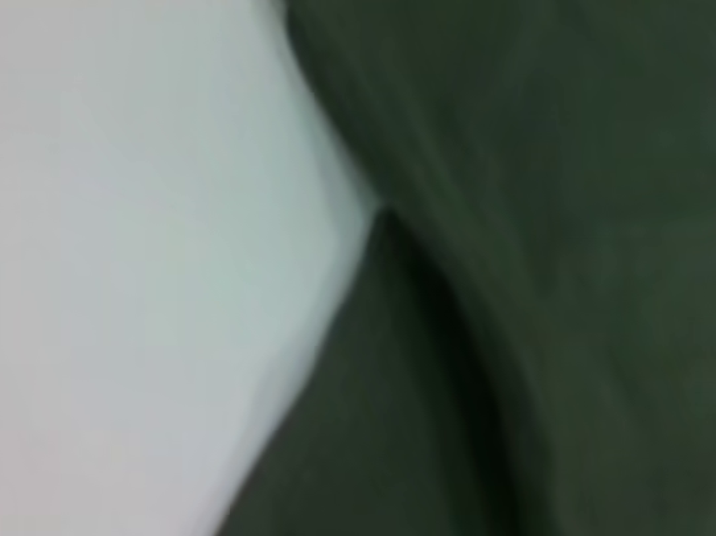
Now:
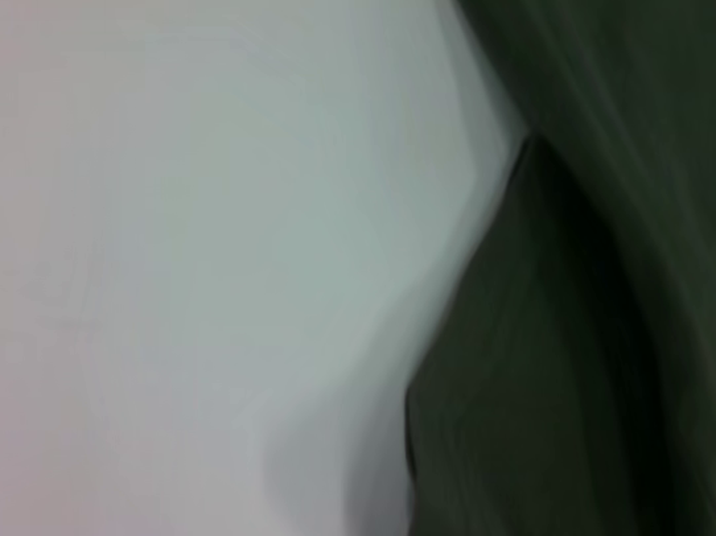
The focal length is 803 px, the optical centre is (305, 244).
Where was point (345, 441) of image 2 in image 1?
[220, 487]
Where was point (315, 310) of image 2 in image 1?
[188, 370]
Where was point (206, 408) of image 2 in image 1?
[89, 465]
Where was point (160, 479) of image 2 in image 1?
[46, 534]
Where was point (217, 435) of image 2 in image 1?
[99, 489]
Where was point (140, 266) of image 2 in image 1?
[24, 339]
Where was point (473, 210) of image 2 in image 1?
[329, 274]
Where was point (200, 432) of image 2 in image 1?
[83, 487]
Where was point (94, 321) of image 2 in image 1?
out of view
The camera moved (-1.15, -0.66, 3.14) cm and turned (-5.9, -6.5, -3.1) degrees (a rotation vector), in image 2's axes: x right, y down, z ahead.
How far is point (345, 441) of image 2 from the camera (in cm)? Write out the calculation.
Same point in image 1: (220, 487)
Lens distortion: small
Without the rotation = (220, 487) rotated by (5.9, 6.5, 3.1) degrees = (302, 396)
Parallax in y = 396 - 441 = -45 px
Pixels from centre = 396 - 244 = 152 px
Depth = (focal length · move down - pixels from centre · move ahead) / parallax = (803 · (-0.66) - 152 · 3.14) / (-45) = (-529.98 - 477.28) / (-45) = -1007.26 / (-45) = 22.4 cm
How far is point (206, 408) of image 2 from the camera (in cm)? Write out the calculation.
Same point in image 1: (89, 465)
Lens distortion: small
Without the rotation = (89, 465) rotated by (5.9, 6.5, 3.1) degrees = (179, 365)
Parallax in y = 365 - 408 = -43 px
Pixels from centre = 365 - 244 = 121 px
Depth = (focal length · move down - pixels from centre · move ahead) / parallax = (803 · (-0.66) - 121 · 3.14) / (-43) = (-529.98 - 379.94) / (-43) = -909.92 / (-43) = 21.2 cm
